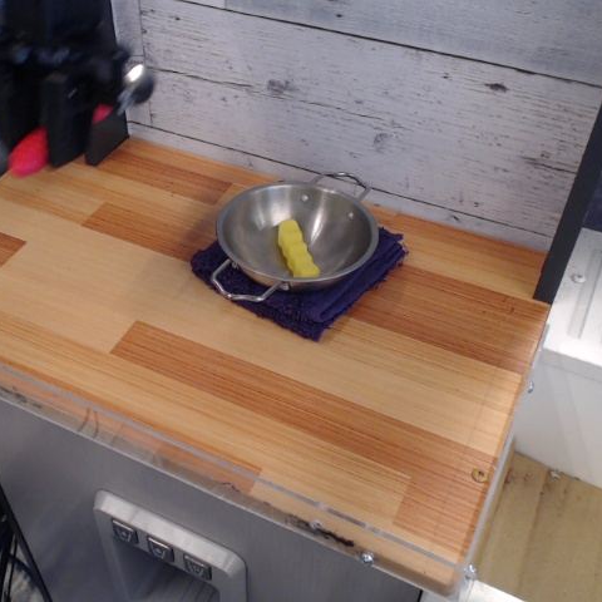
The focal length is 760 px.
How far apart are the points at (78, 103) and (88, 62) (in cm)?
2.0
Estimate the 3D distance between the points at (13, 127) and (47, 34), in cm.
6.1
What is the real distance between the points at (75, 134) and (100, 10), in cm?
6.4
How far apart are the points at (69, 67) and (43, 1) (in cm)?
3.1
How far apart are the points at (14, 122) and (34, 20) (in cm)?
6.1
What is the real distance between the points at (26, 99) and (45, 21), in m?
0.057
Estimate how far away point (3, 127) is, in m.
0.397
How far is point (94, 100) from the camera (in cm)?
37.2
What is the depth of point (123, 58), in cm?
35.5
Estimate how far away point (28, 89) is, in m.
0.401
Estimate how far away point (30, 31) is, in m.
0.361
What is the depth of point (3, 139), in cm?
40.2
